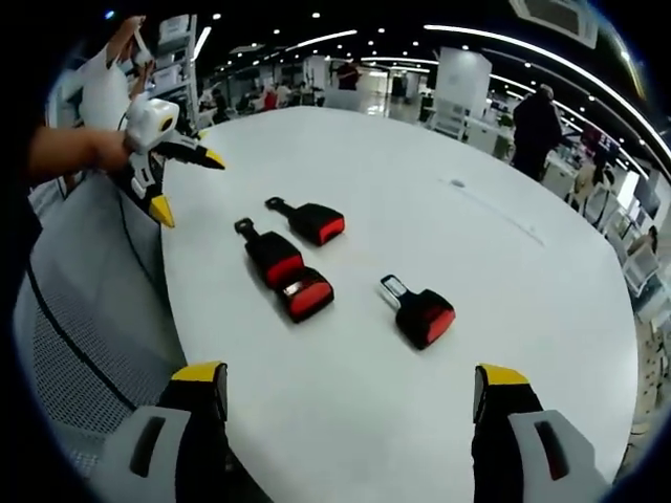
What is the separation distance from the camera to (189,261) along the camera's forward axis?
0.28m

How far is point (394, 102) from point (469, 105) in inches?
86.07

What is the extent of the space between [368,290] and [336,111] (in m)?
1.43

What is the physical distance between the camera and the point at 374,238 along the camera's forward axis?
31.9 centimetres

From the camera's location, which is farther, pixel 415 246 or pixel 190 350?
pixel 415 246

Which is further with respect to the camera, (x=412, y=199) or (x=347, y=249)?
(x=412, y=199)

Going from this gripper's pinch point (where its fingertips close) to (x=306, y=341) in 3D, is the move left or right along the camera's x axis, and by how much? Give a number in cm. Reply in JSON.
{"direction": "left", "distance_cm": 3.9}

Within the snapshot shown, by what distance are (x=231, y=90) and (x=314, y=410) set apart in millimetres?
6138

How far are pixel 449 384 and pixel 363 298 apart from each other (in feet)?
0.44

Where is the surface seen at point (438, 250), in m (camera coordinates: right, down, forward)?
(0.142, -0.013, 0.305)

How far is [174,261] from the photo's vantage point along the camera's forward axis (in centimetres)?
27.4

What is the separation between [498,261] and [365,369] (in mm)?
272

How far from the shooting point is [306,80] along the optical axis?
388.0cm

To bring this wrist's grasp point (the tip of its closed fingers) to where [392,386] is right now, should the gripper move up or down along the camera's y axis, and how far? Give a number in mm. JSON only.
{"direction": "down", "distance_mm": 54}

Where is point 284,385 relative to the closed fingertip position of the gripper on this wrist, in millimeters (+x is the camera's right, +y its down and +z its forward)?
(-56, 53, 50)

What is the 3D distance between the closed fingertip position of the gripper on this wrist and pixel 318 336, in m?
0.09

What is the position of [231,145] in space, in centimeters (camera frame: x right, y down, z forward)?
(-42.9, -44.5, 70.3)

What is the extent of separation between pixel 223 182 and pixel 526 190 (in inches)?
36.78

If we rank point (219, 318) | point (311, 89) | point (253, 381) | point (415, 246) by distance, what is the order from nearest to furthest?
point (253, 381) < point (219, 318) < point (415, 246) < point (311, 89)

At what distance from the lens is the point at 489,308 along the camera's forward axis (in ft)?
0.77

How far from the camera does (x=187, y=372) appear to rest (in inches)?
3.12

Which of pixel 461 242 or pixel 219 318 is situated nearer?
pixel 219 318

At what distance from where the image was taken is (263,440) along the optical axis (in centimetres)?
13.5

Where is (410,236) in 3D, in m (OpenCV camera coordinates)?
(0.104, -0.036, 0.326)

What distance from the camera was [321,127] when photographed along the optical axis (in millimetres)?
847

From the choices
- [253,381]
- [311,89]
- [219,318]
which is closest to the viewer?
[253,381]

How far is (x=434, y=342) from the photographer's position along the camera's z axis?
208 mm
